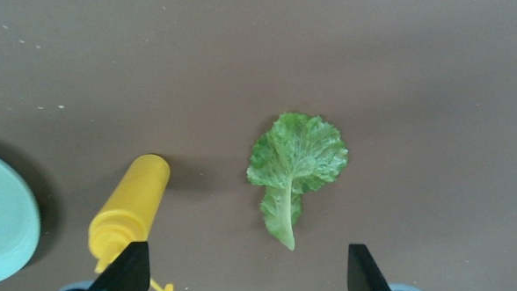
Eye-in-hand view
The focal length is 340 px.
- Which way must the lettuce leaf at <300, 156> move to reach the yellow squeeze bottle at <124, 220>, left or right? Return JSON.
- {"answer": "left"}
- In the photo, is the yellow squeeze bottle at <124, 220> right or left of the mint-green plate at <14, 211>? Return JSON.
- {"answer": "right"}
- Which way, up or down in the image, would the lettuce leaf at <300, 156> have to slide to end up at the mint-green plate at <14, 211>? Return JSON.
- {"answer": "down"}
- vertically in the picture, does the lettuce leaf at <300, 156> go down or up to reach the yellow squeeze bottle at <124, 220>? Return JSON.
- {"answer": "down"}
